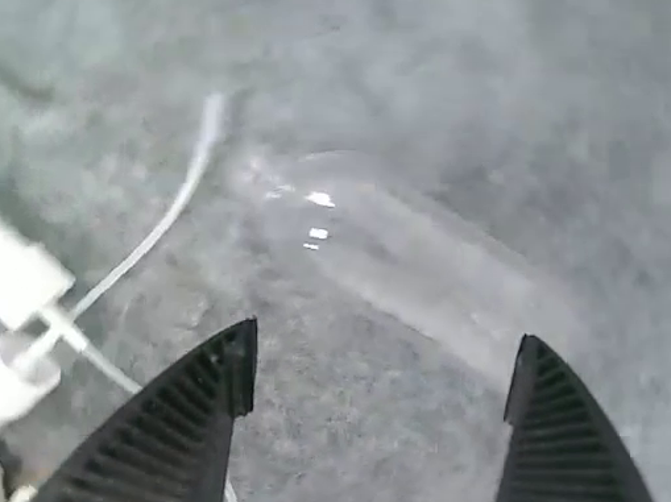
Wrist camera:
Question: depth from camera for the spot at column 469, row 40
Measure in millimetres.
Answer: ~201 mm

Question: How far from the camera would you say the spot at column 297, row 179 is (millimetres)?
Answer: ~204 mm

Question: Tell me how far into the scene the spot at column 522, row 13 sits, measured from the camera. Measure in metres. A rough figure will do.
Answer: ~0.20 m

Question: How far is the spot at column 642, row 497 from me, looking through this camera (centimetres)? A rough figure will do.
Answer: ~8 cm

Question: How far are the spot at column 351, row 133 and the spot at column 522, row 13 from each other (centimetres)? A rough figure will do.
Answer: ~7 cm

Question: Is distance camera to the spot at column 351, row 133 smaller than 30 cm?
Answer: Yes

